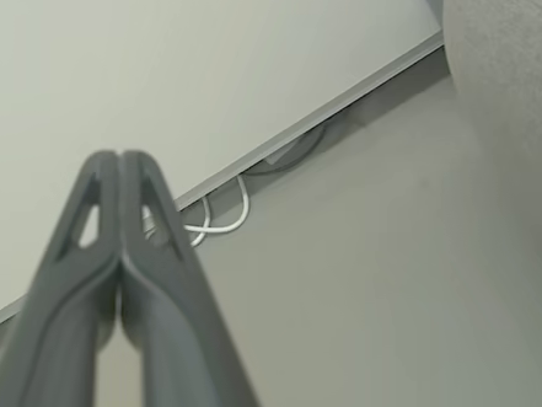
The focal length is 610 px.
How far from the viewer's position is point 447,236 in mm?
698

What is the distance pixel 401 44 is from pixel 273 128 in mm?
184

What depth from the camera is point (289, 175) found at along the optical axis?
87.5 centimetres

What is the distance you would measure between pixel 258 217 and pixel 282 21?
0.274 meters

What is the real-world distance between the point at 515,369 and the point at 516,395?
2.3cm

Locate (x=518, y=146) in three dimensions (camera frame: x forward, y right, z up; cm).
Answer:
(39.5, 14.2, 3.5)

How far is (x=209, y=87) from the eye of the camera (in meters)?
0.739

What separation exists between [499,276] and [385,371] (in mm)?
142

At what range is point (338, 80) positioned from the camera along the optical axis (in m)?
0.784

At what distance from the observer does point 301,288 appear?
74.7cm

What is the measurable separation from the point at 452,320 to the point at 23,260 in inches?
21.97

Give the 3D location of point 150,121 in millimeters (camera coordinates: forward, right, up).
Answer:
(746, -151, 103)

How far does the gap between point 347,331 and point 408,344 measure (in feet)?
0.220

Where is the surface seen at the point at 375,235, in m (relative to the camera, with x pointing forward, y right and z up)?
(0.745, 0.114, -0.035)

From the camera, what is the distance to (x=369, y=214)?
2.513 feet

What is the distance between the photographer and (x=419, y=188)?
754 millimetres

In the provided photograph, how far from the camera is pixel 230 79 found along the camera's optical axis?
740mm

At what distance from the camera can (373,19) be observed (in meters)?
0.742
